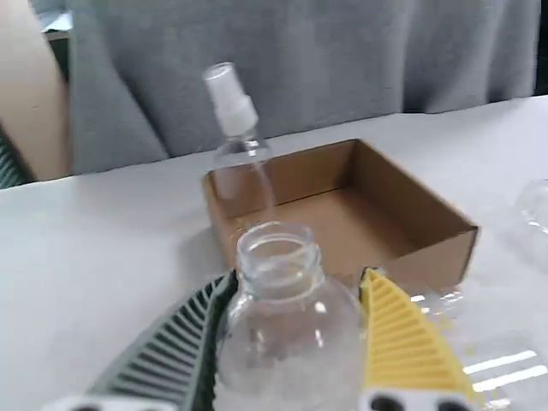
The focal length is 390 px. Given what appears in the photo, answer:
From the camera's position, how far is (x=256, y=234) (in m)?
0.119

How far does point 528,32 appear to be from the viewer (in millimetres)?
535

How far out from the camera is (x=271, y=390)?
10.9 cm

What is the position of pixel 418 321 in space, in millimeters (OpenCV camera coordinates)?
(36, 29, 99)

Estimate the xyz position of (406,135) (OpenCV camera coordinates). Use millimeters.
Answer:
(184, -100, 544)

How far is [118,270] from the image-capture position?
0.384 metres

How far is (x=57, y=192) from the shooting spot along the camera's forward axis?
0.520m

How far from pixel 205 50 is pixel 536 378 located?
0.469m

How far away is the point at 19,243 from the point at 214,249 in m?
0.222

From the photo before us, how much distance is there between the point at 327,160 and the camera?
1.427ft

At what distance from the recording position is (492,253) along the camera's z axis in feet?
1.143

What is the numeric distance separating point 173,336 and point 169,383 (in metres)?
0.013

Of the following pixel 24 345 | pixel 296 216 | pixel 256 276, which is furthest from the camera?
pixel 296 216

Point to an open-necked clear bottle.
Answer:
(279, 343)

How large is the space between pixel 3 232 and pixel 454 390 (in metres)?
0.508

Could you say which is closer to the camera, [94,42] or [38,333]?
[38,333]

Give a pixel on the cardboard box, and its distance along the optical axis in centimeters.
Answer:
(360, 205), 43.3 centimeters

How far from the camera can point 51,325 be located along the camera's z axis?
0.329 metres

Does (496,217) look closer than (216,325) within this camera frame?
No
